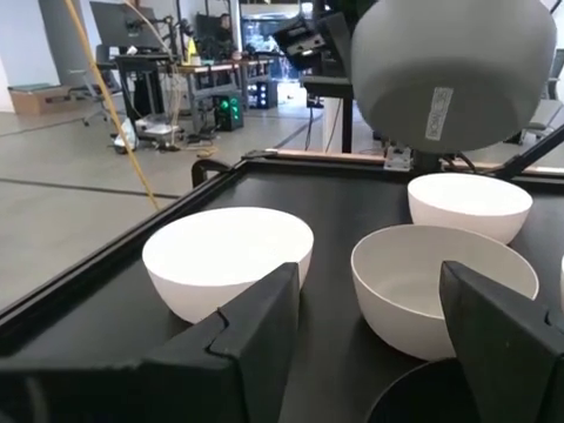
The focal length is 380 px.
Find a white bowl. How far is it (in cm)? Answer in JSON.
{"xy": [214, 252], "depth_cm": 42.6}
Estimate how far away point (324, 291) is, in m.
0.40
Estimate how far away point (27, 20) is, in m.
5.08
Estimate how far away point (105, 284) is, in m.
0.40
